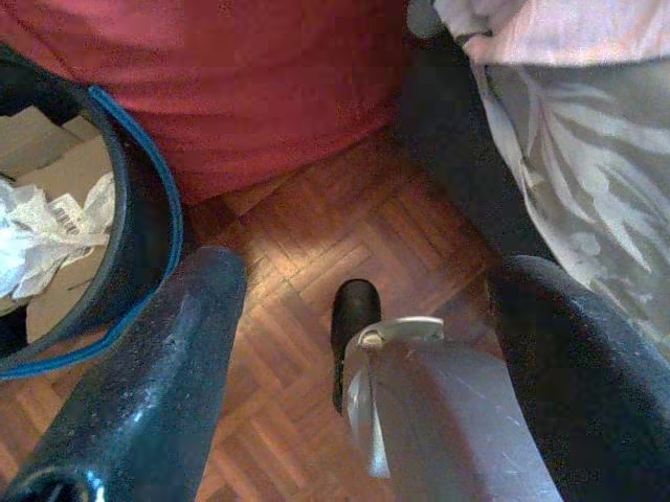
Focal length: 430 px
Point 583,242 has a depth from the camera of 396 mm.
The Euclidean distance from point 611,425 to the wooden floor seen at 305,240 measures 582 mm.
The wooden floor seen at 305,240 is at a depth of 635 mm.
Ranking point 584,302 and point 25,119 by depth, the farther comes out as point 25,119.
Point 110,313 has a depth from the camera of 398 mm.
